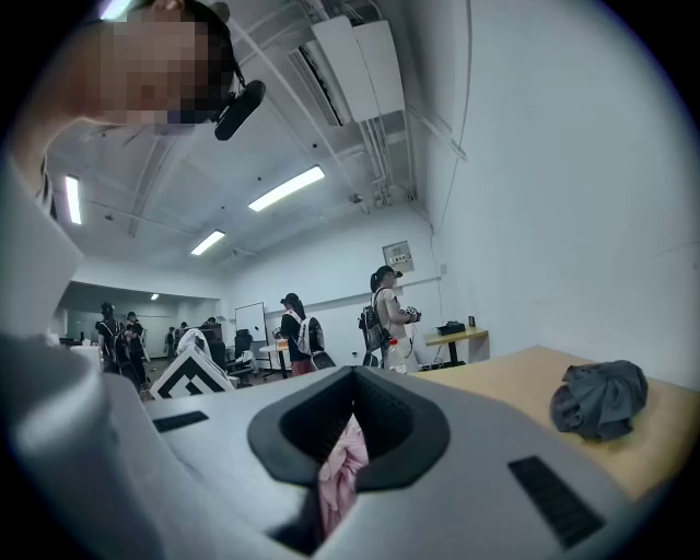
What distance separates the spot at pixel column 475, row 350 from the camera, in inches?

66.0in

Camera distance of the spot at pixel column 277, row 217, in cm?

323.5cm

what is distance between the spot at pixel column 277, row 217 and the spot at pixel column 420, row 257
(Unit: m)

3.014m

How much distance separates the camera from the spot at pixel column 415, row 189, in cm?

265.6cm

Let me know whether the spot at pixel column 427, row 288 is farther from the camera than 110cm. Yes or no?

yes

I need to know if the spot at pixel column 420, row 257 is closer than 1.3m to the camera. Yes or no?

no

